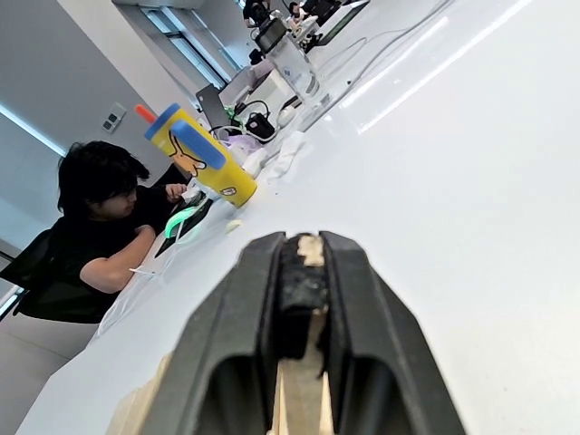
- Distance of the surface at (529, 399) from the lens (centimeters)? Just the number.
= 11.1
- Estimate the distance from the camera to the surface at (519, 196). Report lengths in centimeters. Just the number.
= 16.9
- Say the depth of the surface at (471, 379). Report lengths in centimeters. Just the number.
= 13.0
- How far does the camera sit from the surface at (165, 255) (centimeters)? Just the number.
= 74.5
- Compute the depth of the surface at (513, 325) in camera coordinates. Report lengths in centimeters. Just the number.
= 13.1
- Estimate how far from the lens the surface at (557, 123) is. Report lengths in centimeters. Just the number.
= 18.1
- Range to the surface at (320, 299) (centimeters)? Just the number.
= 6.7
